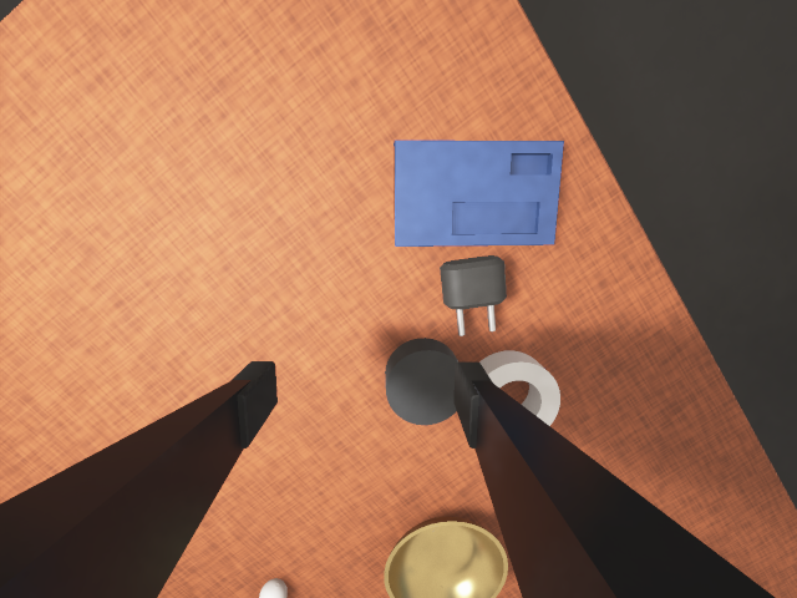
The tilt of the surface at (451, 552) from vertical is 90 degrees.
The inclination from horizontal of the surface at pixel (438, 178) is 0 degrees.
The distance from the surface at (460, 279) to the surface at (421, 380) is 64 millimeters.
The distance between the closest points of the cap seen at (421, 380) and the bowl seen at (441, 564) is 73 millimeters.
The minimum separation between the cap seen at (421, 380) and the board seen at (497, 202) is 59 millimeters.
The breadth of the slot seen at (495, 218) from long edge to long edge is 18 millimeters.
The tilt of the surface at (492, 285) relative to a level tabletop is 5 degrees.
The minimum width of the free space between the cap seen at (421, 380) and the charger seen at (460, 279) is 12 millimeters.
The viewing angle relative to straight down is 14 degrees.
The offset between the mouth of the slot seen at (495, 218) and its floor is 4 millimeters.
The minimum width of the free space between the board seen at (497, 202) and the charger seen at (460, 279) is 6 millimeters.
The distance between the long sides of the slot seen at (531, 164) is 11 millimeters.
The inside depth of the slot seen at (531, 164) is 6 millimeters.
